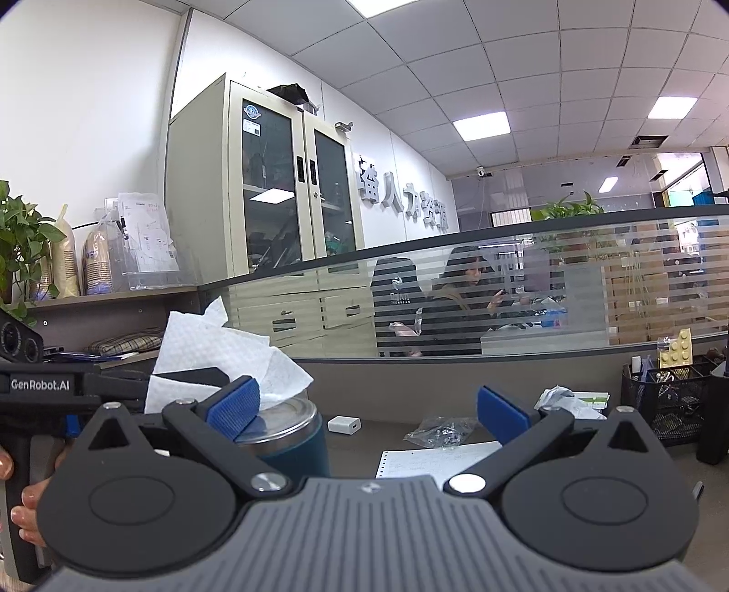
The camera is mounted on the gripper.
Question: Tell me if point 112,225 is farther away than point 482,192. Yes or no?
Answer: No.

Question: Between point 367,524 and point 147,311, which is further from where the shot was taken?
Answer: Point 147,311.

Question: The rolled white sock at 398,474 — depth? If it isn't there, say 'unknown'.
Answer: unknown

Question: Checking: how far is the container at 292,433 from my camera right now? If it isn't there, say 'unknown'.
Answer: 11.9 cm.

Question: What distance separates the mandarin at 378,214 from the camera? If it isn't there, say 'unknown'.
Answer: unknown

